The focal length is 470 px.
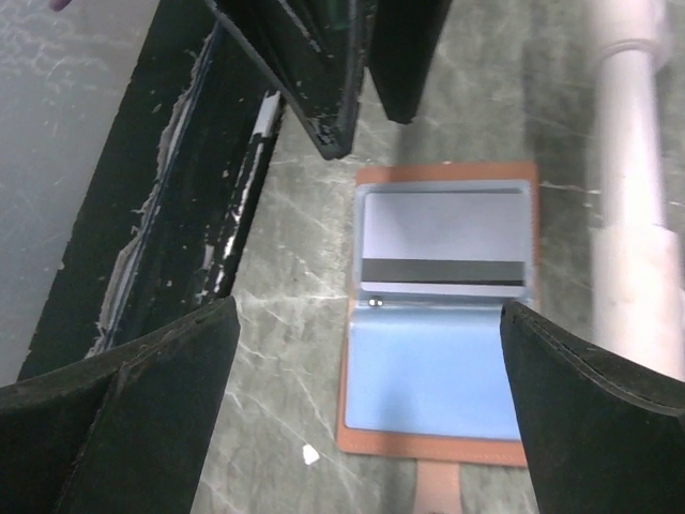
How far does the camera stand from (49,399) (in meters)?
0.076

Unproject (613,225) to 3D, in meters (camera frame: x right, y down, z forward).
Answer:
(0.115, -0.013, 0.186)

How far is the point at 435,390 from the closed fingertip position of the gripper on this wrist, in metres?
0.104

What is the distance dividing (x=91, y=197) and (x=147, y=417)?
0.275 m

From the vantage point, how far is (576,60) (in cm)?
26.6

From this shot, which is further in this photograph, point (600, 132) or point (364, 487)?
point (364, 487)

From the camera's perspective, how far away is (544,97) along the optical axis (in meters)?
0.266

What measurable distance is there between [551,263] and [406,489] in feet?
0.461

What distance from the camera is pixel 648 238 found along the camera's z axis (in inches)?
6.95

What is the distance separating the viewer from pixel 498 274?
0.234m

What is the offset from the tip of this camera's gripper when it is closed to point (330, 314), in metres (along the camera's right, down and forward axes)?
(-0.014, 0.015, 0.119)

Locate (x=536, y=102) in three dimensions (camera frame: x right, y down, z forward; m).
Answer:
(0.116, -0.092, 0.267)

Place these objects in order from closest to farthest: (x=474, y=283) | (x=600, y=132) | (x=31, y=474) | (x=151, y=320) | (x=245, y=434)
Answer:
(x=31, y=474)
(x=600, y=132)
(x=474, y=283)
(x=245, y=434)
(x=151, y=320)

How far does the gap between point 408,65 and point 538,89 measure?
103mm

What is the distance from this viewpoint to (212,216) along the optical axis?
30.5 cm

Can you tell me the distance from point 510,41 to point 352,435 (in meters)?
0.252

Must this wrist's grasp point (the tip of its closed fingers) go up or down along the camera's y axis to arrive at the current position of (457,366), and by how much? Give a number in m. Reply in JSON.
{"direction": "down", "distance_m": 0.038}

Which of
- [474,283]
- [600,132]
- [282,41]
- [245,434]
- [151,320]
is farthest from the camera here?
[151,320]

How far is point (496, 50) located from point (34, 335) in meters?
0.343

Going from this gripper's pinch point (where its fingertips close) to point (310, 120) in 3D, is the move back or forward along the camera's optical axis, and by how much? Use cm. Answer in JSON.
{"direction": "forward", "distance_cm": 3.1}

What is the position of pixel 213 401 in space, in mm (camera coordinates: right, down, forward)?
(-36, 40, 133)

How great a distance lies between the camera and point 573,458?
0.088 meters

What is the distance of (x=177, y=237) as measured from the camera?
1.009 feet

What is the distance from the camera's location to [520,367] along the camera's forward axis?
122mm

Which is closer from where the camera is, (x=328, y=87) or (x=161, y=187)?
(x=328, y=87)

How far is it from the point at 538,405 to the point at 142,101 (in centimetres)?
33.1

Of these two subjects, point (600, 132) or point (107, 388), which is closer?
point (107, 388)
